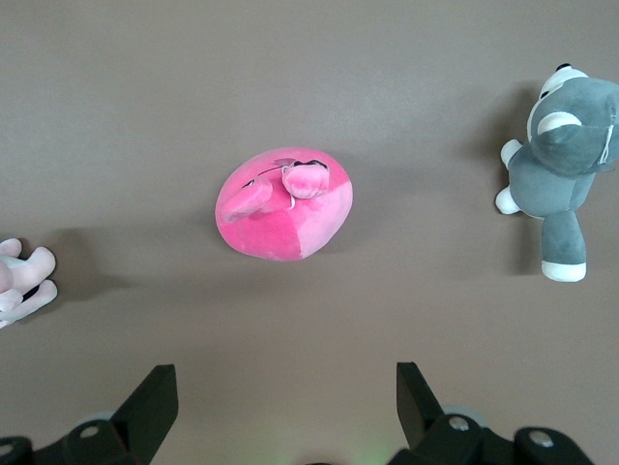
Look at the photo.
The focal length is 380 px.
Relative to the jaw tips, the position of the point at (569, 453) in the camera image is lower.
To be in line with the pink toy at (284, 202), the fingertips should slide 17 mm to the left.
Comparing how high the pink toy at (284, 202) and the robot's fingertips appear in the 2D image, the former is higher.
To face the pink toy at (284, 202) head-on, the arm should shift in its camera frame up.
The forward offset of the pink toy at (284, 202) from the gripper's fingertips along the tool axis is 273 mm.
